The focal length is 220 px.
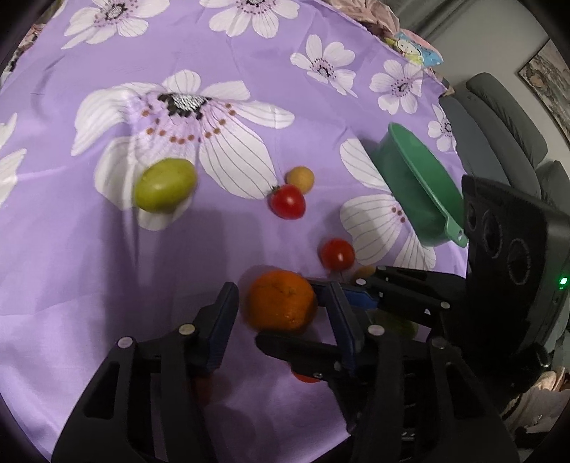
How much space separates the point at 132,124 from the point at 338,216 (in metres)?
0.216

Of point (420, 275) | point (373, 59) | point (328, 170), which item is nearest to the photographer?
point (420, 275)

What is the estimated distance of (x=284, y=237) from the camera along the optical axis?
178 mm

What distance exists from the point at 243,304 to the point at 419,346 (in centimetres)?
10.6

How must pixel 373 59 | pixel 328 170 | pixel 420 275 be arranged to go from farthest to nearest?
pixel 373 59 → pixel 328 170 → pixel 420 275

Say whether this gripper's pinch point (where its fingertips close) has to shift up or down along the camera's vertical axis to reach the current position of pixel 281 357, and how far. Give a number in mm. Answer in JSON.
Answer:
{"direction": "down", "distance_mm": 32}

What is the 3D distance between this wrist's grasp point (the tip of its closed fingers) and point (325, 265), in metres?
0.059

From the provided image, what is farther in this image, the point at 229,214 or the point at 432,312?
the point at 229,214

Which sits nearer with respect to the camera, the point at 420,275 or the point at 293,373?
the point at 293,373

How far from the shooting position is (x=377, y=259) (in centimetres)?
21.2

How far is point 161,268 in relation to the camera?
0.388 ft

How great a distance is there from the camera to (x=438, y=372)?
0.161 feet

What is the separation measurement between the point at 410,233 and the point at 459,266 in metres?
0.274

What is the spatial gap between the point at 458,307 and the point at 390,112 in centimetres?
78.0

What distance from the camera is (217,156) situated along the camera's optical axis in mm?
181

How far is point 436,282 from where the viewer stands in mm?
127

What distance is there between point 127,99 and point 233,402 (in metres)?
0.238

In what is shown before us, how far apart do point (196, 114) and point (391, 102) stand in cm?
74.9

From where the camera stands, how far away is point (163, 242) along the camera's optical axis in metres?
0.127

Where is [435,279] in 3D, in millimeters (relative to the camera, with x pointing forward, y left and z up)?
(131, -110, -34)

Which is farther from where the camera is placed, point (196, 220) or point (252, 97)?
point (252, 97)

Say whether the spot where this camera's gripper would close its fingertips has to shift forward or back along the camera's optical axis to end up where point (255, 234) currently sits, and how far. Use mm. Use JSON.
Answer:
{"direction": "forward", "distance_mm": 37}

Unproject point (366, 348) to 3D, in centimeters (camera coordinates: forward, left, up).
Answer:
(7.0, -3.0, -4.4)

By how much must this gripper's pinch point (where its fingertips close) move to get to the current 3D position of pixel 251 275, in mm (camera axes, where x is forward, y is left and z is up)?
(18, 24, 5)

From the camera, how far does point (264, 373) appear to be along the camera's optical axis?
116 millimetres

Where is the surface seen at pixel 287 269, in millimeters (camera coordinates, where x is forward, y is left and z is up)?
(165, -1, -28)

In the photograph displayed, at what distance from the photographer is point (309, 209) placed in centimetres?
20.8
